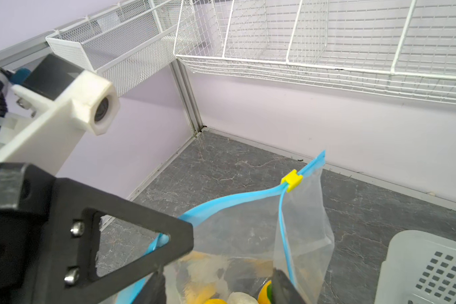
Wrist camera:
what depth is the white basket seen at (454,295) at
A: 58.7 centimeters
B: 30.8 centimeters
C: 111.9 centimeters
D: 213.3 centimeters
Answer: B
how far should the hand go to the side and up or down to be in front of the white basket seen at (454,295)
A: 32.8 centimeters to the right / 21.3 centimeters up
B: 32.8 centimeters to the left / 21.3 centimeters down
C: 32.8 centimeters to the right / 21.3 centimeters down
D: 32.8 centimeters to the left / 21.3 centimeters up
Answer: C
